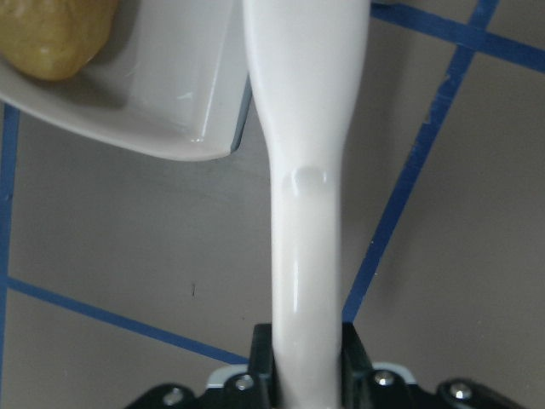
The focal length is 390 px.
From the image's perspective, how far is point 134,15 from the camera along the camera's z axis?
0.216m

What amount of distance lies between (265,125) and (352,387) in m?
0.092

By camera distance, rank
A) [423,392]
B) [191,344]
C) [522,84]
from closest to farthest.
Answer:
[423,392] → [522,84] → [191,344]

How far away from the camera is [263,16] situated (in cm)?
13.1

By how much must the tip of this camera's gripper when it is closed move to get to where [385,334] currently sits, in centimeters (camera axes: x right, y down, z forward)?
(5.9, 2.7, 9.7)

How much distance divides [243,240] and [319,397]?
13.2 centimetres

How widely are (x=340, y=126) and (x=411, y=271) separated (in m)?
0.140

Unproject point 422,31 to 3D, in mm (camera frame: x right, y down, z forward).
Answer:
(73, -86, 199)

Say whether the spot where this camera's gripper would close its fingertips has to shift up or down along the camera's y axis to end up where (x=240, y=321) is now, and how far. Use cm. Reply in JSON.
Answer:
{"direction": "down", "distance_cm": 2.2}

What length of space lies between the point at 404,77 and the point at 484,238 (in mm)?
104

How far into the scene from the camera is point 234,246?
0.827 feet

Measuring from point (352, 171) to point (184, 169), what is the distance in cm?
10.1

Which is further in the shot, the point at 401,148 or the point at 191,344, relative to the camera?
the point at 191,344

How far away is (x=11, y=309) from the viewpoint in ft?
0.957

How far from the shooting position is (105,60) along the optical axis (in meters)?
0.226

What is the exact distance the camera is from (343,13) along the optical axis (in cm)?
12.8

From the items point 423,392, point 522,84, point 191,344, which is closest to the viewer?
point 423,392

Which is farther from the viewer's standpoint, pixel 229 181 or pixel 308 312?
pixel 229 181

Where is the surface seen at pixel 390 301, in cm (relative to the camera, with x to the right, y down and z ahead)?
(7.1, 6.3, 24.9)

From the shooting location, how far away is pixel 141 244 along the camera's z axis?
26.1cm

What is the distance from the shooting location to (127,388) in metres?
0.300

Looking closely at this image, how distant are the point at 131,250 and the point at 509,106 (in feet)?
0.789

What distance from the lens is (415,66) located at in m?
0.203

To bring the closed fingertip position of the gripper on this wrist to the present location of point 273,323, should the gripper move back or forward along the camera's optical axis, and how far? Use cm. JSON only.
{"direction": "back", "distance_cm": 2.6}

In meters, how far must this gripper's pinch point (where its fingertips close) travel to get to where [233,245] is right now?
0.105

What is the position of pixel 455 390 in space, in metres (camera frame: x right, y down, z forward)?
(0.048, 0.051, 0.105)
